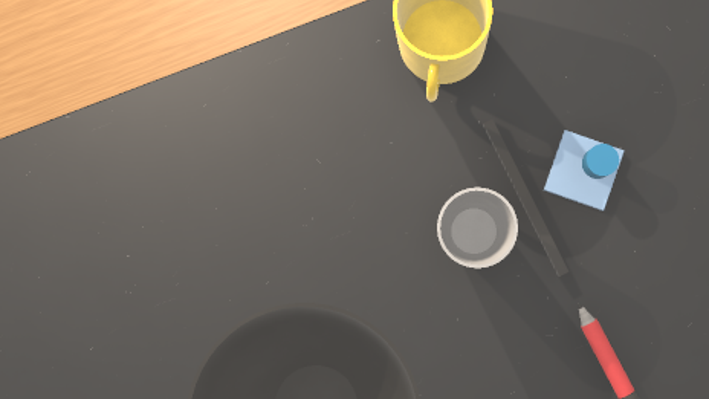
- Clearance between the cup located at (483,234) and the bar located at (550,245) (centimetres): 2.9
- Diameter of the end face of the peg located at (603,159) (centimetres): 3.2
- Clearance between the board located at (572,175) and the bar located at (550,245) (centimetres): 1.6
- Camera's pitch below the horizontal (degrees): 83
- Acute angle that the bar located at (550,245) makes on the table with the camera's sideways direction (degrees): 64
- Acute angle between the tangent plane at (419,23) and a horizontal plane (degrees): 1
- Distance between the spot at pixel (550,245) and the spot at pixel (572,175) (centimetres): 7.6
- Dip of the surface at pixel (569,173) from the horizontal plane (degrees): 0
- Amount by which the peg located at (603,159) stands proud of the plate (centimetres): 3.3
